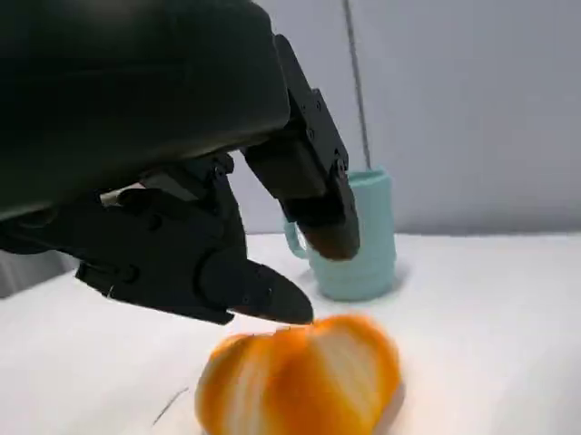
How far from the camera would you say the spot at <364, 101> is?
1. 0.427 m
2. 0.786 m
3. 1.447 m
1. 0.427 m
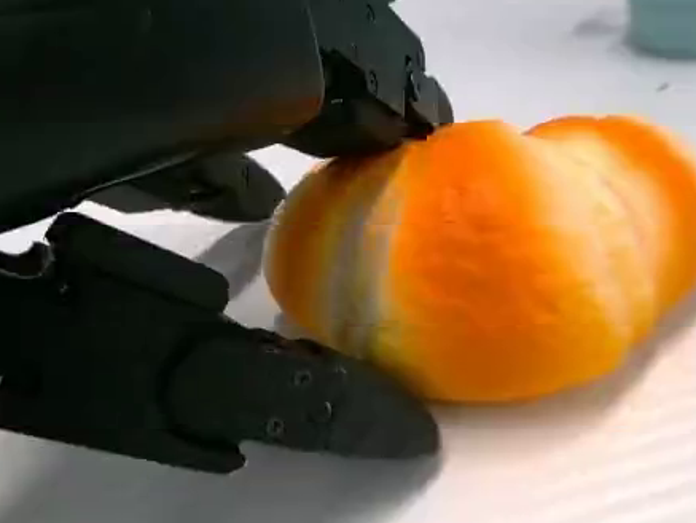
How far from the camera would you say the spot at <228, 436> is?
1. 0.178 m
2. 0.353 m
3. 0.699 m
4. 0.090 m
4. 0.090 m
